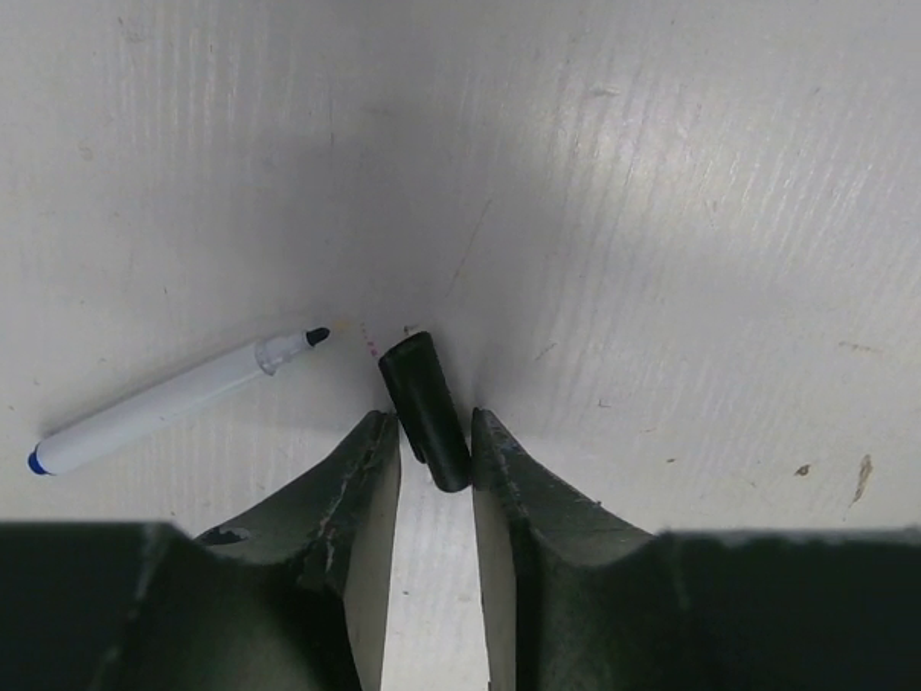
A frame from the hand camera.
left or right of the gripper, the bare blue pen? Left, judging by the image.
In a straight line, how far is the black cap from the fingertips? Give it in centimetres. Estimated at 1.1 centimeters.
